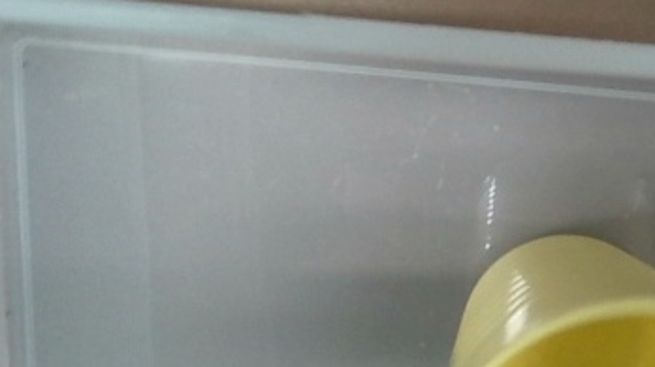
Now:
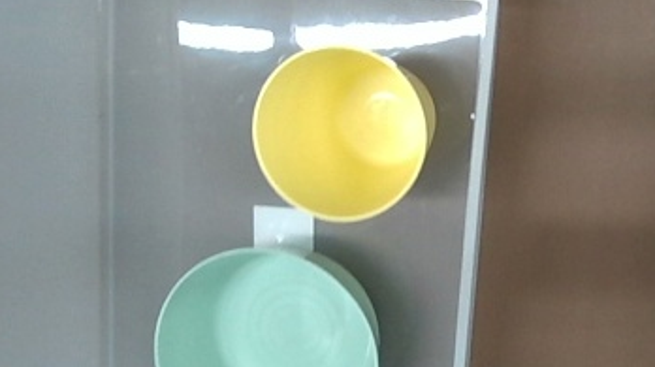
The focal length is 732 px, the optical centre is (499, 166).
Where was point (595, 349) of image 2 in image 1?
out of view
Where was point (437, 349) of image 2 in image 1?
out of view
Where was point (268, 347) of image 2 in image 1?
out of view
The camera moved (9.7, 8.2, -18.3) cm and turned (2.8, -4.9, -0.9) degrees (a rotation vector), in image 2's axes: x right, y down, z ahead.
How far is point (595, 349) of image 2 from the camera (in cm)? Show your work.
Match in image 1: out of view, so can't triangulate
Estimated depth ≈ 40.5 cm
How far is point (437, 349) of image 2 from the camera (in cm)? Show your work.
Match in image 1: out of view, so can't triangulate
Estimated depth ≈ 41.5 cm
